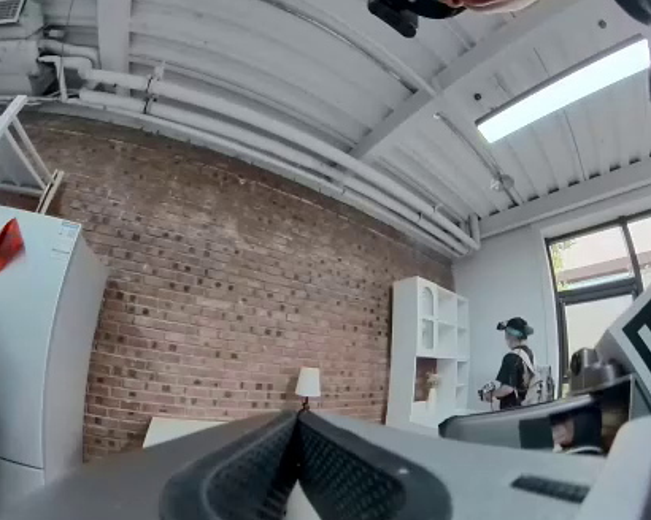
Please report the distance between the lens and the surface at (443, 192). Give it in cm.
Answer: Roughly 260 centimeters
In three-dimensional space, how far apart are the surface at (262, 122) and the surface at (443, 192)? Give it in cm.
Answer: Roughly 209 centimeters
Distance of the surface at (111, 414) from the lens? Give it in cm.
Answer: Roughly 78 centimeters
